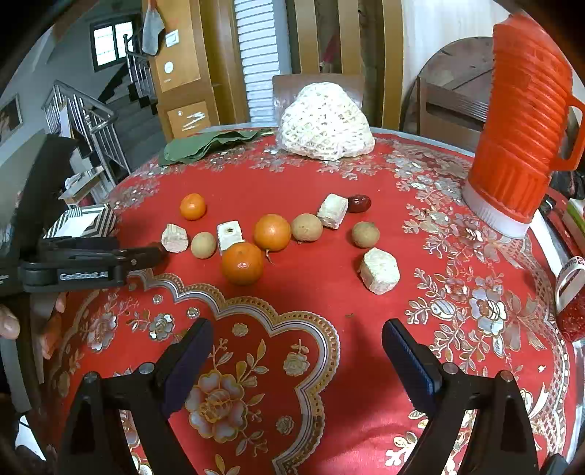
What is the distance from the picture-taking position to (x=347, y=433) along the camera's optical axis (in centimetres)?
10.3

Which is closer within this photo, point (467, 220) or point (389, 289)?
point (389, 289)

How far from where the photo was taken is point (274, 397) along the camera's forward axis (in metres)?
0.122

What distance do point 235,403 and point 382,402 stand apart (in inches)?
3.69

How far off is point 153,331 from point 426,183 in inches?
14.90

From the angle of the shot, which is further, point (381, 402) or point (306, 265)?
point (306, 265)

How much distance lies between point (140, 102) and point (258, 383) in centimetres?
381.9

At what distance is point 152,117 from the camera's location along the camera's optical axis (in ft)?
7.062

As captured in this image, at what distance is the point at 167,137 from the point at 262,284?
4.320ft

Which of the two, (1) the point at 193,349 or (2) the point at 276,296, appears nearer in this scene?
(1) the point at 193,349

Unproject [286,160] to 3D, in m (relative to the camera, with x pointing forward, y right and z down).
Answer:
(0.341, -0.013, -0.161)

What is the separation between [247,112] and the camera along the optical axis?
0.920 m

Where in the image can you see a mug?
[570, 288]

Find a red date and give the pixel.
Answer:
(358, 203)

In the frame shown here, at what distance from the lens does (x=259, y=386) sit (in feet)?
0.420

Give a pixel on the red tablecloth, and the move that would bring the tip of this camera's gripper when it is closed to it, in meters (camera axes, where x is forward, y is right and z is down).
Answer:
(329, 299), offset (0.040, 0.026, -0.006)

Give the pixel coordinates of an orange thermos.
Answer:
(519, 121)

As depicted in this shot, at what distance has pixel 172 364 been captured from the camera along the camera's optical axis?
68 millimetres

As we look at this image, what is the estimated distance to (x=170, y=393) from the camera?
0.061 metres

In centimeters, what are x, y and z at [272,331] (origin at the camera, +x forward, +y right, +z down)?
(15.4, -1.5, 5.2)

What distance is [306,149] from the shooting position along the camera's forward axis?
0.316 meters
